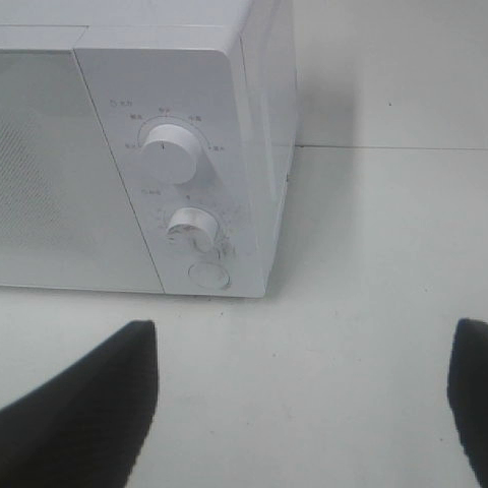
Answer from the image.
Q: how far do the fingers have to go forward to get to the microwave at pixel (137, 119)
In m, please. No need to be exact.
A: 0.23 meters.
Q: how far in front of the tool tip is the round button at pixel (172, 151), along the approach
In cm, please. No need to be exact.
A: 22 centimeters.
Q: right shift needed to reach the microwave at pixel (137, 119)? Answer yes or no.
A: No.
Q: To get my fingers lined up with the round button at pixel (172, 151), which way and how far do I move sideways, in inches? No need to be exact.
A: 3 inches left.
